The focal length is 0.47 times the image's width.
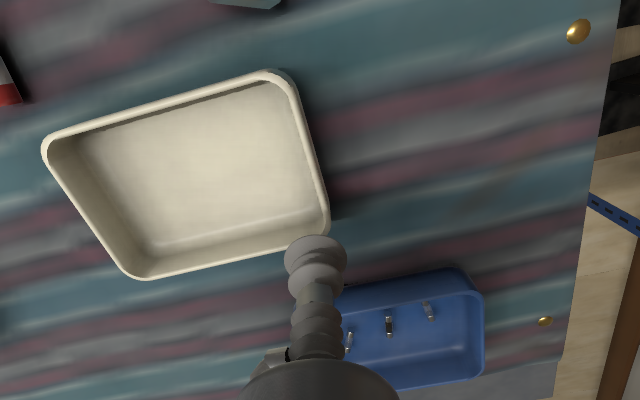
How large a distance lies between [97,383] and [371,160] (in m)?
0.265

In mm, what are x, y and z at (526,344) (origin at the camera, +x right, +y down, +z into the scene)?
(149, 104, 225)

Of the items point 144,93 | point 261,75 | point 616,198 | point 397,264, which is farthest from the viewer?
point 616,198

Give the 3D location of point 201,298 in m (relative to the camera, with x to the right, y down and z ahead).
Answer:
(-0.076, 0.063, 0.199)

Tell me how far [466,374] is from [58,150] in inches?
10.13

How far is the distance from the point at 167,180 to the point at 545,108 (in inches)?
7.39

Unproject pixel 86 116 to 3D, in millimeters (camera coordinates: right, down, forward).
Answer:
(-110, -39, 147)

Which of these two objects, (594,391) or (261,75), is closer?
(261,75)

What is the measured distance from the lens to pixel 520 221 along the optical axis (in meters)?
0.177

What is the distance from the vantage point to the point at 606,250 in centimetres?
118.0

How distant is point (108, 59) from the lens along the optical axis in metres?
0.136

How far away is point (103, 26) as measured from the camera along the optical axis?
130 mm

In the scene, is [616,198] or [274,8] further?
[616,198]

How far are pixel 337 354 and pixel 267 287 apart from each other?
0.391ft

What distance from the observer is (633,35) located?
0.760m

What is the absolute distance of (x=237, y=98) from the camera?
0.460 ft

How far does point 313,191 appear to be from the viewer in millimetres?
161

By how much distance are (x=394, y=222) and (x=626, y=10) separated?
98.1cm

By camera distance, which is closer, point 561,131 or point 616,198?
point 561,131

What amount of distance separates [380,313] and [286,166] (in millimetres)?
117

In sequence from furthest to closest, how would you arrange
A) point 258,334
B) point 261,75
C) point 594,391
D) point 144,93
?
point 594,391, point 258,334, point 144,93, point 261,75

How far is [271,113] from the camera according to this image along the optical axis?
144 millimetres

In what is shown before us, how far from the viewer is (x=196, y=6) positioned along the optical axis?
12.8 centimetres
